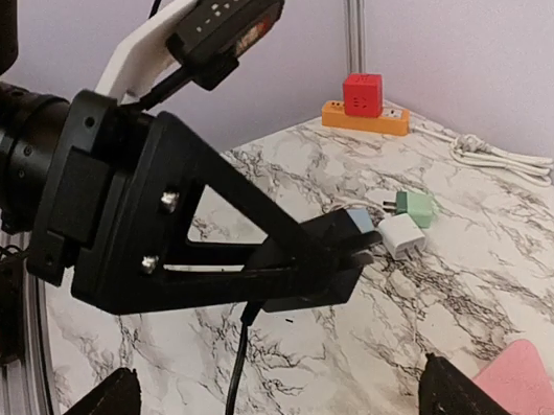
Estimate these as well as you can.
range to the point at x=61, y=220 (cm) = 9.8
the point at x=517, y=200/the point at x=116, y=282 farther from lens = point at x=517, y=200
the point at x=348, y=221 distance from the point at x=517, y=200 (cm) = 42.5
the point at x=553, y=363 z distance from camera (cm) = 25.3
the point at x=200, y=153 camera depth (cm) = 10.6
